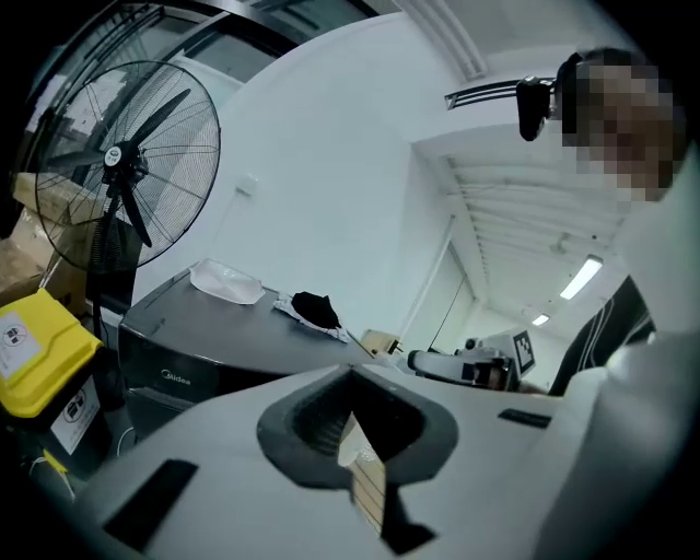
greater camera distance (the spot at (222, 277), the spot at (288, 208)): The spot at (288, 208).
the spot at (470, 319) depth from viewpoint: 421.8cm.
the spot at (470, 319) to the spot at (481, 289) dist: 102.5cm.
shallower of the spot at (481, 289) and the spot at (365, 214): The spot at (365, 214).
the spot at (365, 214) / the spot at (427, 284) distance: 123.4cm.
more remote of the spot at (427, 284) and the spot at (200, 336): The spot at (427, 284).
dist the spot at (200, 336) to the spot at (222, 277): 19.0cm.
